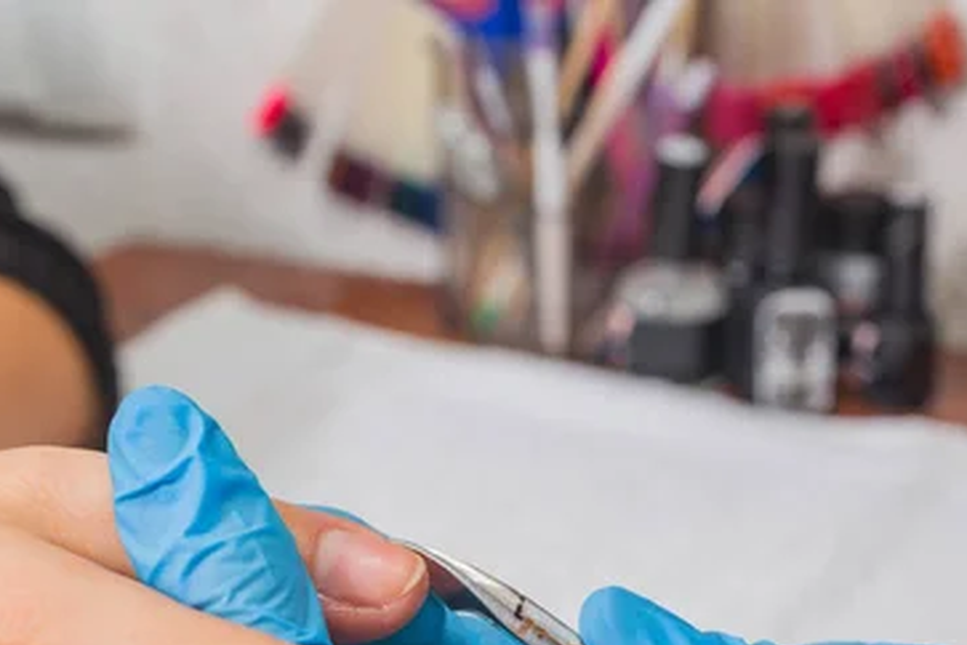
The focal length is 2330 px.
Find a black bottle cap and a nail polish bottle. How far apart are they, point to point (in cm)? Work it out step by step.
Black bottle cap: pixel (792, 193), depth ≈ 52.2 cm
Nail polish bottle: pixel (795, 281), depth ≈ 53.1 cm
Gap across the image ≈ 1.9 cm
Depth gap = 53.1 − 52.2 = 0.9 cm
Straight-line distance = √(gap across the image² + depth gap²) = √(1.9² + 0.9²) = 2.1 cm
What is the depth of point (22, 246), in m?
0.526
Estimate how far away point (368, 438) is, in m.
0.542
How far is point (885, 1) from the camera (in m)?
0.544
